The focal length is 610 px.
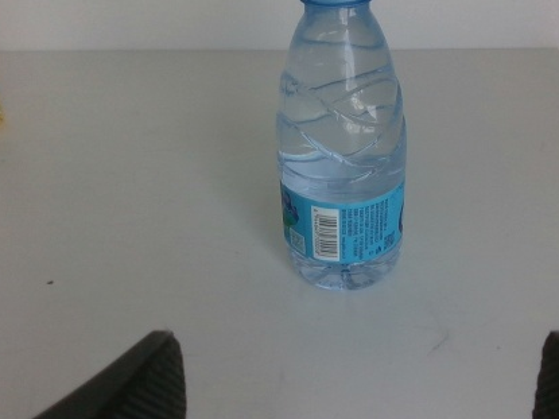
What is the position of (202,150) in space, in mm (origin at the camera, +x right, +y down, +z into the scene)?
(-58, -45, 466)

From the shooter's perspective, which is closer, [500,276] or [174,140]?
[500,276]

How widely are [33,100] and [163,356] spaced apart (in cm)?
50.3

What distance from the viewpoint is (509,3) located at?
0.577 meters

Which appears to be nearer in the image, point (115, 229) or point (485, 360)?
point (485, 360)

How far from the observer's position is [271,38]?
2.027 feet

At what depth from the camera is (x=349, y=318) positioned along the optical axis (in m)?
0.311

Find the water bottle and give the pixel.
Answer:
(344,156)

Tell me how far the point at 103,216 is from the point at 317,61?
20.1 centimetres

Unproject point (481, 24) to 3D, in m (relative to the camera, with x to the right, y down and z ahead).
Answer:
(0.199, -0.182, 0.591)

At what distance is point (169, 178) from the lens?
0.435m

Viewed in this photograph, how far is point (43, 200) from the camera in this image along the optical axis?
41.9 cm

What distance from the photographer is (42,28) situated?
2.069 ft

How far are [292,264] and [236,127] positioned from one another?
7.07 inches

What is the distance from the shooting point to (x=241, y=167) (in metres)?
0.440

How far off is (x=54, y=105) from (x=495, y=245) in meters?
0.389

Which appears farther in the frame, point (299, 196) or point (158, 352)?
point (299, 196)

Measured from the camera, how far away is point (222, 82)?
569 millimetres
